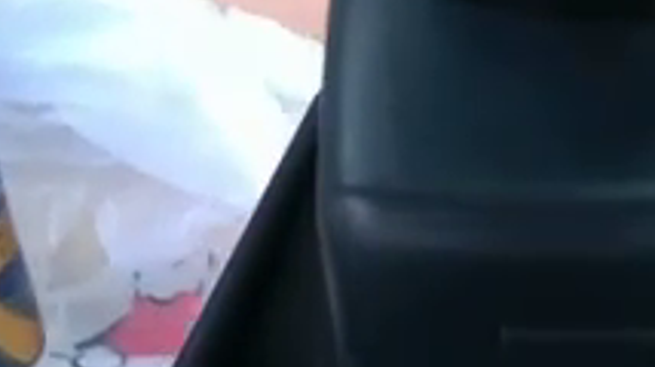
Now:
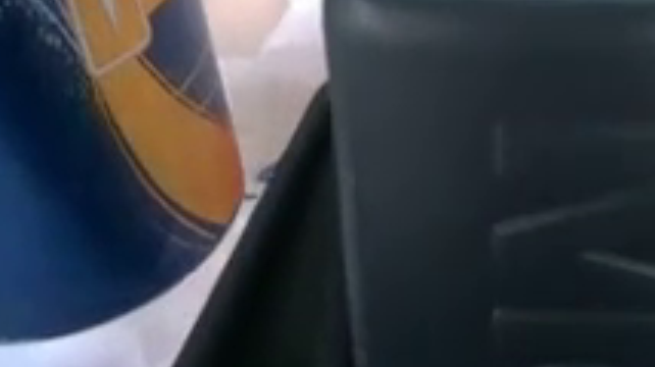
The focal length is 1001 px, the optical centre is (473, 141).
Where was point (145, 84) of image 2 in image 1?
out of view
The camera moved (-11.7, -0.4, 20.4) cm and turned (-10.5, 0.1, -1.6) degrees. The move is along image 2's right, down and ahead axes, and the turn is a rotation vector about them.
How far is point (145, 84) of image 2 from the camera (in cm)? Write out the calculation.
Same point in image 1: out of view, so can't triangulate
Estimated depth ≈ 13.3 cm
